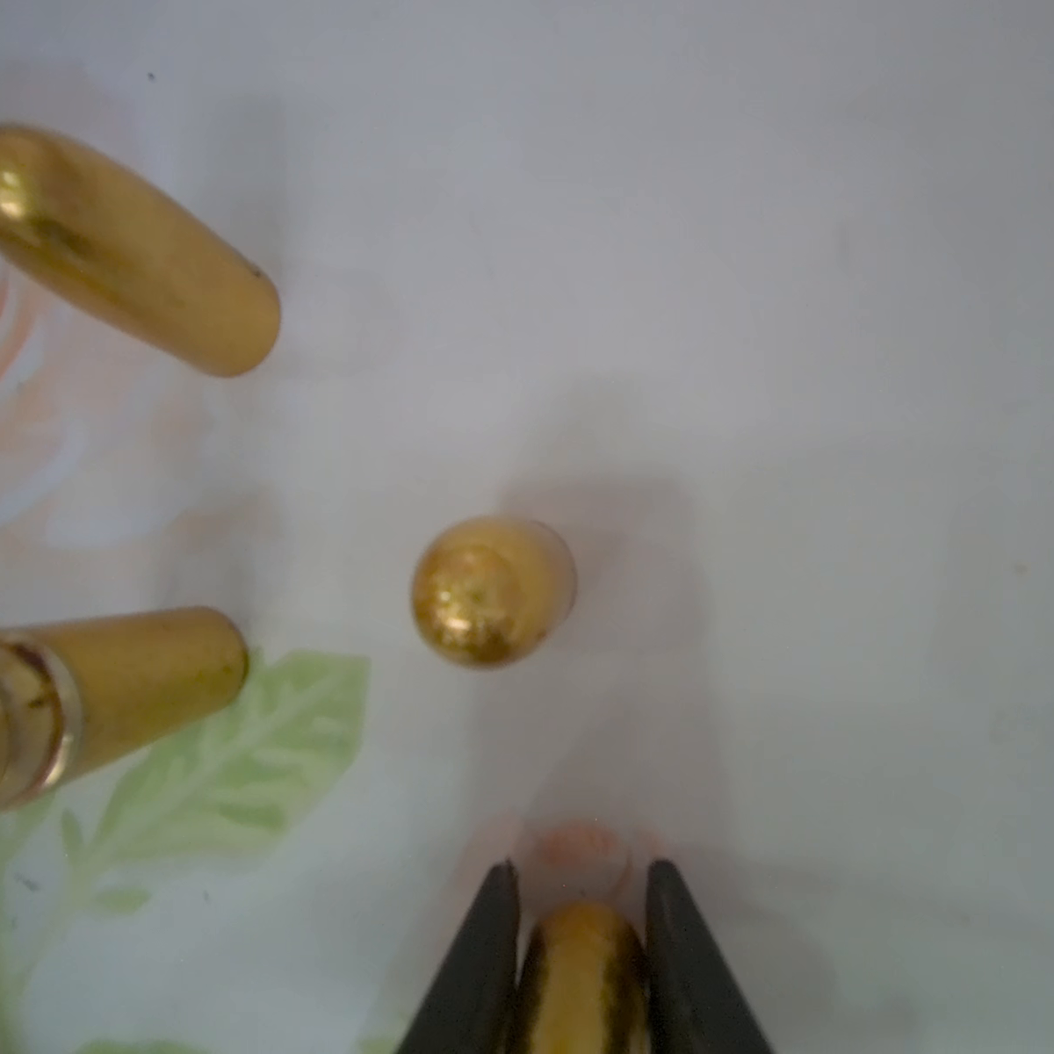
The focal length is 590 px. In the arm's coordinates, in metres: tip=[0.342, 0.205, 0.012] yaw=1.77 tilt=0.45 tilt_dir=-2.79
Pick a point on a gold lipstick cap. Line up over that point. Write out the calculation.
Gold lipstick cap: pixel (584, 976)
Going straight down, the gripper lands at: (584, 887)
Error right in the image: about 0.001 m
Error up in the image: about -0.001 m
Image right, in the arm's axes = (cos(yaw), sin(yaw)) = (cos(1.77), sin(1.77)) = (-0.198, 0.980)
Image up, in the arm's axes = (-sin(yaw), cos(yaw)) = (-0.980, -0.198)
Move = error right * image right + error up * image up = 0.001 * (-0.198, 0.980) + (-0.001) * (-0.980, -0.198) = (0.001, 0.001) m
Target = tip + move = (0.342, 0.205) + (0.001, 0.001) = (0.343, 0.206) m
Length of the move = sqrt(0.001^2 + 0.001^2) = 0.001 m
Lined up before moving (within 0.02 m)? 0.001 < 0.02, so yes
